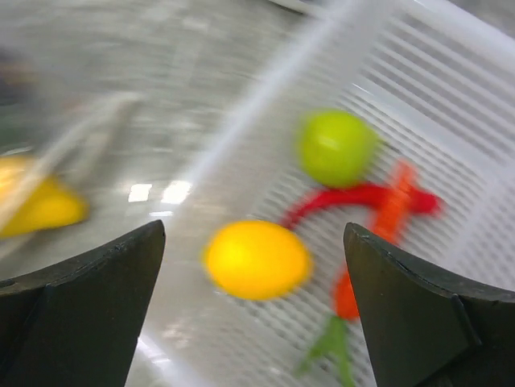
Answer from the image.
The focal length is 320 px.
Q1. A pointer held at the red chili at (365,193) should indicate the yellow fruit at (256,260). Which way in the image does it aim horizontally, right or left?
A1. left

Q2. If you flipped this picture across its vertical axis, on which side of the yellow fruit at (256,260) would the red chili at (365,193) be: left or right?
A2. left

